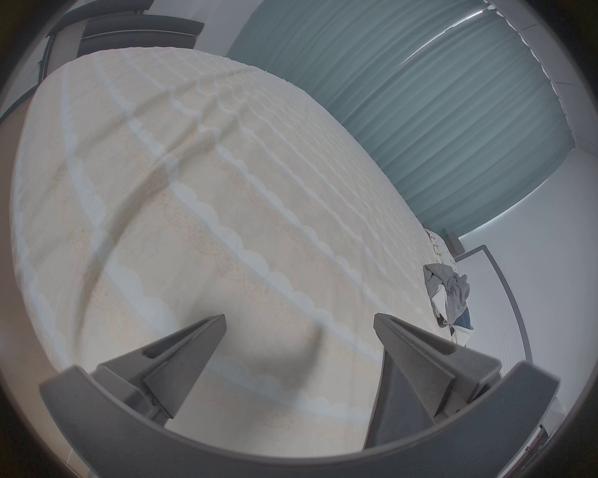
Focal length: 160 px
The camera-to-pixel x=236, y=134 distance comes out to 8 in.
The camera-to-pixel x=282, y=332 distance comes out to 5 in.
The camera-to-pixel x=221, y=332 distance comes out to 3 in.
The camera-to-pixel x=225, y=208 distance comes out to 5 in.
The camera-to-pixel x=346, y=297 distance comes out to 7 in.
